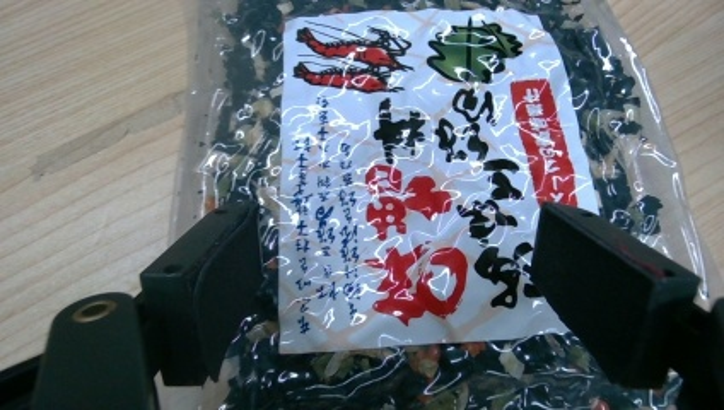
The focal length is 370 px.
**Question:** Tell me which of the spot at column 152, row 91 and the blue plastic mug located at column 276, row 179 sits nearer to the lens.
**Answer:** No blue plastic mug in view

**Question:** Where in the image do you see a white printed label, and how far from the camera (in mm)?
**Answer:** column 419, row 180, 117 mm

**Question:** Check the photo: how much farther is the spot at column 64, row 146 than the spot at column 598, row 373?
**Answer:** 35 mm

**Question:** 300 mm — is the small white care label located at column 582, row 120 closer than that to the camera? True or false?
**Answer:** No small white care label in this image

